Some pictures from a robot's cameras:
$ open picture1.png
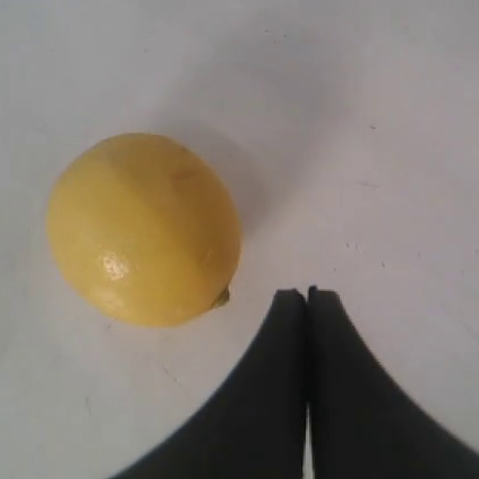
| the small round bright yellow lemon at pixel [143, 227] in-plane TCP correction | 5cm left, 0cm up |
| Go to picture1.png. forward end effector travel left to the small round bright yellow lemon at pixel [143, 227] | 5cm |
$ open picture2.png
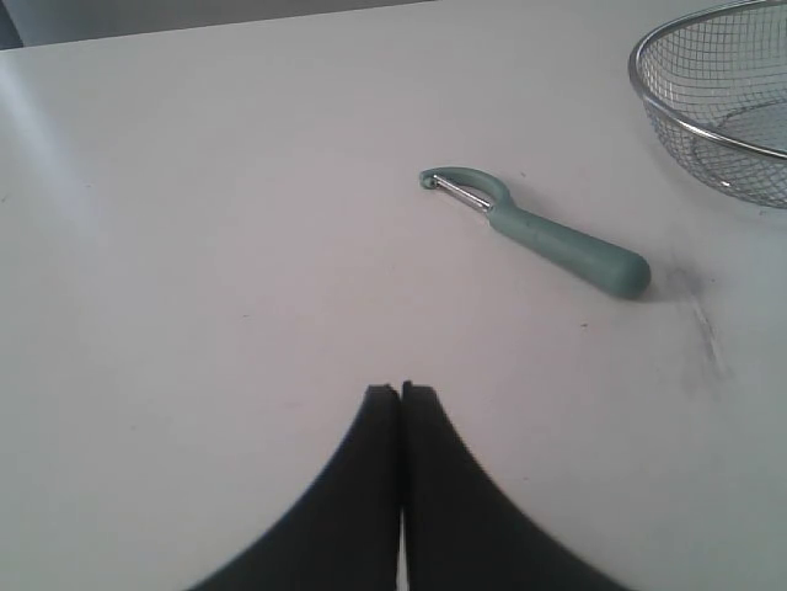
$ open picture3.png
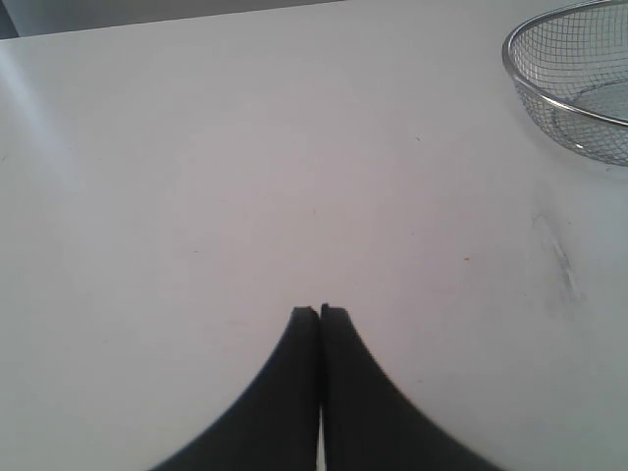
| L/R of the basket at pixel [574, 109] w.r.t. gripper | right |
